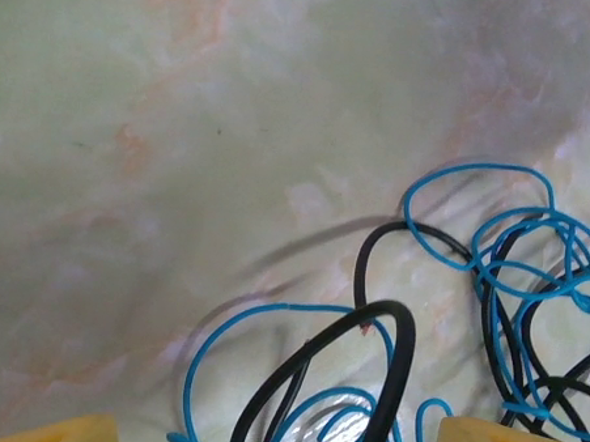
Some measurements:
> depth from camera for the spot at pixel (155, 175)
[cm]
14.6 centimetres
> depth from camera for the spot at pixel (588, 145)
[cm]
22.9 centimetres
> depth from camera for the spot at pixel (509, 25)
[cm]
21.9 centimetres
> depth from camera for the spot at pixel (54, 39)
[cm]
14.0 centimetres
